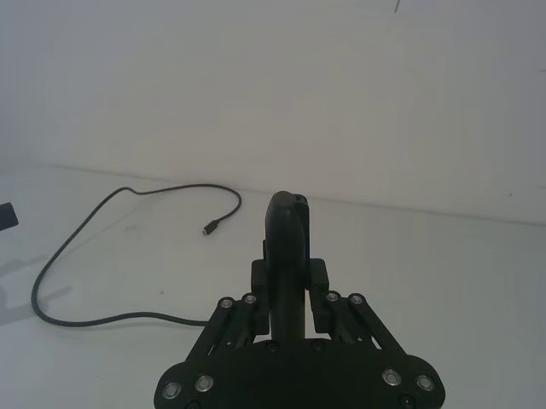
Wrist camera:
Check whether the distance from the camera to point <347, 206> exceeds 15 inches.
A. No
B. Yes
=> B
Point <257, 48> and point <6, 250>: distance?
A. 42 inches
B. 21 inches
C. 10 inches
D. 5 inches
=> B
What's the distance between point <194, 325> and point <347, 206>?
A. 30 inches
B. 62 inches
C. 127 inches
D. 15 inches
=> D
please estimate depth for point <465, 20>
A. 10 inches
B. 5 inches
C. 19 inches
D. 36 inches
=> C
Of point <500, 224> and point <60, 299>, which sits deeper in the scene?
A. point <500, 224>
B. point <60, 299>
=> A
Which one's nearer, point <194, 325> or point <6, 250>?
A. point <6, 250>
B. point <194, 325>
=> B
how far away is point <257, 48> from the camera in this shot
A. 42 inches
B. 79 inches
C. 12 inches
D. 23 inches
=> D
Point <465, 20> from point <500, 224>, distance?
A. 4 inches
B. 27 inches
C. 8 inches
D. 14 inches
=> D
